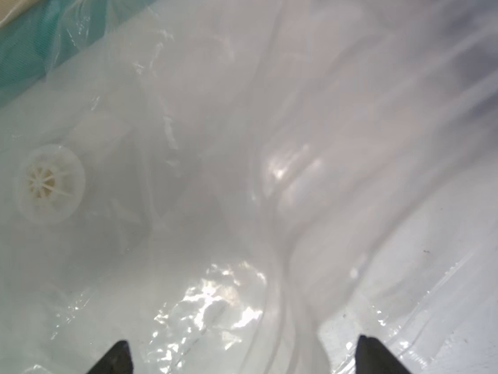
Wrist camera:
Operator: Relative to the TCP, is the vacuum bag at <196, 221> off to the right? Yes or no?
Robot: No
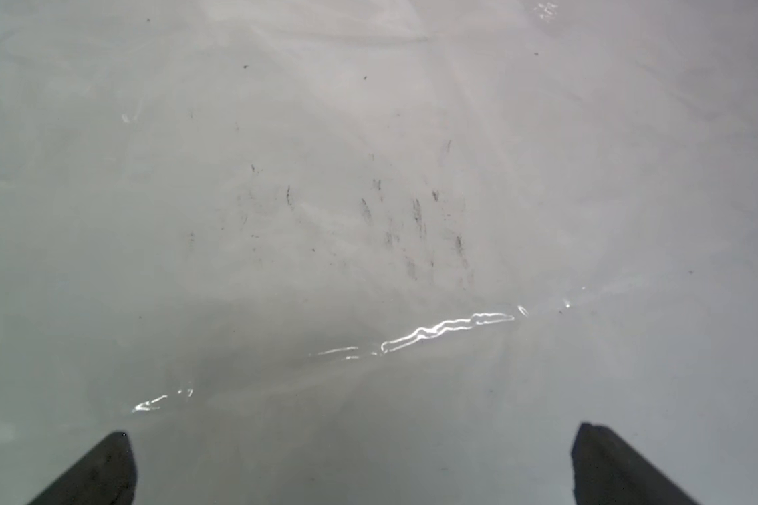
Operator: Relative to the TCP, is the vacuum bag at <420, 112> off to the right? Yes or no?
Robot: Yes
